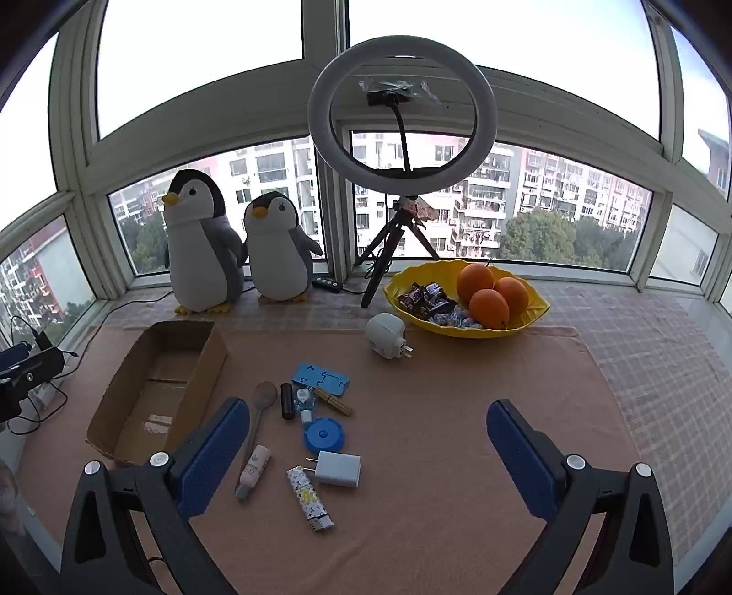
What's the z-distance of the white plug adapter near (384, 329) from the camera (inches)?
16.0 in
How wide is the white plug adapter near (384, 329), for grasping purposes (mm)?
52 mm
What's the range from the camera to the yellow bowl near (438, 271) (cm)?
56.0 cm
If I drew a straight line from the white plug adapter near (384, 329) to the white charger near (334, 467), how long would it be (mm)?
205 mm
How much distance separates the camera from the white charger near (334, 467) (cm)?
27.4 cm
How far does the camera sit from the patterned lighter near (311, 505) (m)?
0.250 m
